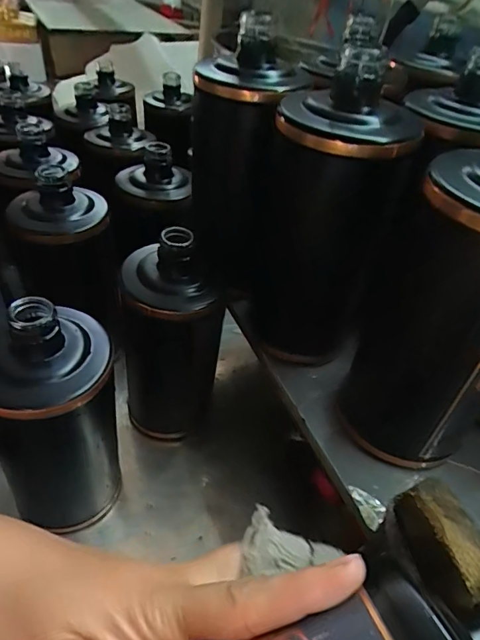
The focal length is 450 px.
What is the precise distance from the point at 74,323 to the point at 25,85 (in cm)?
43.4

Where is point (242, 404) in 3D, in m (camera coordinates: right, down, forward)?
(0.003, 0.086, 0.455)

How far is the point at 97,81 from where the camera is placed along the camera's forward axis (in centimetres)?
59.9

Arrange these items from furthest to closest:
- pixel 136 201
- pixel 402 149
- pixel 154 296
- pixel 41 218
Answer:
1. pixel 136 201
2. pixel 41 218
3. pixel 154 296
4. pixel 402 149

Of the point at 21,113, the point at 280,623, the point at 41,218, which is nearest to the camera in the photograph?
the point at 280,623

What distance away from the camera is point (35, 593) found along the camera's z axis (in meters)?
0.175

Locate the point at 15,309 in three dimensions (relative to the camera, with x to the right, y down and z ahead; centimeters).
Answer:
(-12.7, -0.6, 25.2)

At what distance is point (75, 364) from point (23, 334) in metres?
0.033

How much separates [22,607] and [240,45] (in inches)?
12.50

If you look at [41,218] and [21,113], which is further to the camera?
[21,113]

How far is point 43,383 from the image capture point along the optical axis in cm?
25.0

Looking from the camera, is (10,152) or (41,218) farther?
(10,152)

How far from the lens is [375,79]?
231mm

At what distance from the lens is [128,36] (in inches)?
30.97

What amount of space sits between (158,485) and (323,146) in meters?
0.319

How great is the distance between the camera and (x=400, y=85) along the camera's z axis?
1.050 ft

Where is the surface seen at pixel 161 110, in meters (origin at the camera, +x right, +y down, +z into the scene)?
(-0.101, -0.270, 0.575)

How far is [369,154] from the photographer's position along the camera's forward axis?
0.769ft

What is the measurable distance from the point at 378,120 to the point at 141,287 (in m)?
0.188

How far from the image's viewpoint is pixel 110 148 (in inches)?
19.22

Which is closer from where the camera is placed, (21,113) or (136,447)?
(136,447)

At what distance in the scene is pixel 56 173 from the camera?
1.206 feet

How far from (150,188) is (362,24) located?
0.217 meters
